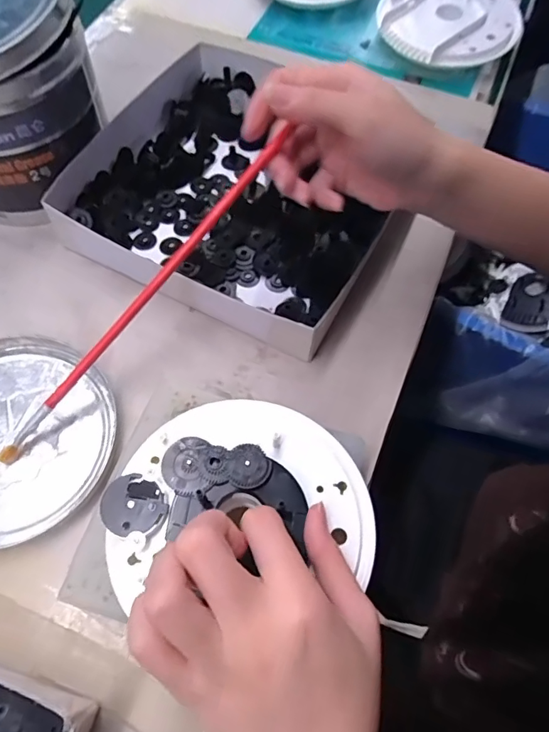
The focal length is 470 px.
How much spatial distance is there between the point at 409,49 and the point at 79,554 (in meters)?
0.477

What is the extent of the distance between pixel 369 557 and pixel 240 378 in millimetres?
136

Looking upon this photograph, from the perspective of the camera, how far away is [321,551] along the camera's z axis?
0.200 m

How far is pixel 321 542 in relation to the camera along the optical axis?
0.663 feet

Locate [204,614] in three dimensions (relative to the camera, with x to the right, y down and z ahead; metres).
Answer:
(-0.023, 0.083, 0.150)

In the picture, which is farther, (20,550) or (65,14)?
(65,14)

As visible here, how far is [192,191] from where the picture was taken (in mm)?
375

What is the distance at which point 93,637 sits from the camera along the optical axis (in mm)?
229

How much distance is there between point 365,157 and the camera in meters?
0.254

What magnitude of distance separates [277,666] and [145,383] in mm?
186

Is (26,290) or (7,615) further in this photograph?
(26,290)

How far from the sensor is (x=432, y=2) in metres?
0.460

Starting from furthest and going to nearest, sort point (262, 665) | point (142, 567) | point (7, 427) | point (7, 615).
point (7, 427)
point (7, 615)
point (142, 567)
point (262, 665)

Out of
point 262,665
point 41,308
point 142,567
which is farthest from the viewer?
point 41,308

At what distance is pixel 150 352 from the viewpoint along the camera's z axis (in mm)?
304

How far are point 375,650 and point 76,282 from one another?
0.286m

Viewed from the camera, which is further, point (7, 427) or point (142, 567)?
point (7, 427)

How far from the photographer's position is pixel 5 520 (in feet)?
0.827

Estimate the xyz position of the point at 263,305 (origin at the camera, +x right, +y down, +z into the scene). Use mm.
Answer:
(-9, -40, 328)

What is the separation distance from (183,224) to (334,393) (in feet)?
0.563

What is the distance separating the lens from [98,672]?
0.723 ft

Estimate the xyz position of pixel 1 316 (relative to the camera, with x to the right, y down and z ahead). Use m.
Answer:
(-0.185, -0.032, 0.314)

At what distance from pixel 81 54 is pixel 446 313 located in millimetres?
417
